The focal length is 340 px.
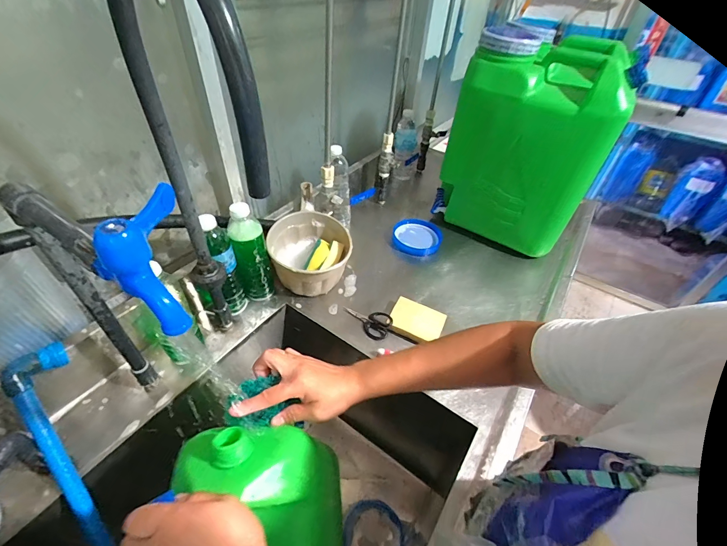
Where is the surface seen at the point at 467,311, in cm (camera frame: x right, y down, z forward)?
(22.1, 8.1, 71.4)

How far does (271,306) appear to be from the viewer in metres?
0.688

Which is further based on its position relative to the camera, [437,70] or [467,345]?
[437,70]

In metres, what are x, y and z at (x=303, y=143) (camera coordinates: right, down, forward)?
(-0.151, -0.327, 0.846)

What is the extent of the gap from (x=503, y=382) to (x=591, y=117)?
52.2 cm

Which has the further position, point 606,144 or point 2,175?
point 606,144

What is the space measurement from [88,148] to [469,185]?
735mm

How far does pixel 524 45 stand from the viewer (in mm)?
619

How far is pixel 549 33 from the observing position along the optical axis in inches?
28.55

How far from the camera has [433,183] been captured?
42.27 inches

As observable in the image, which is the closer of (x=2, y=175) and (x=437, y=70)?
(x=2, y=175)

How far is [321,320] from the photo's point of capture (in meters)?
0.669

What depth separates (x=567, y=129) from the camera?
0.645 m

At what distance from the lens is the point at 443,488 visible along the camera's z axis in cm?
73.3

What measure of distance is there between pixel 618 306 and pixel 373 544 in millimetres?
1959

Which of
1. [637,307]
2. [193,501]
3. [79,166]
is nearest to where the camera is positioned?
[193,501]

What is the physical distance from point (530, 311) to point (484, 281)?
117mm

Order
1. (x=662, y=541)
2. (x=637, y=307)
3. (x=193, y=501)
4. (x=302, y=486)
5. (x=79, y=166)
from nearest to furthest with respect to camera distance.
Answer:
(x=662, y=541), (x=193, y=501), (x=302, y=486), (x=79, y=166), (x=637, y=307)

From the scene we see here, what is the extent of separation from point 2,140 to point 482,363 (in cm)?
67.6

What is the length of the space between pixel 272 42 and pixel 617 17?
137.6 centimetres

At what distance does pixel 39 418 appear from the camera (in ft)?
1.412

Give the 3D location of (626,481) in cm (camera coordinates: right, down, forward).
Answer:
(16.1, 12.8, 20.6)

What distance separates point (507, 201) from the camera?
0.774m
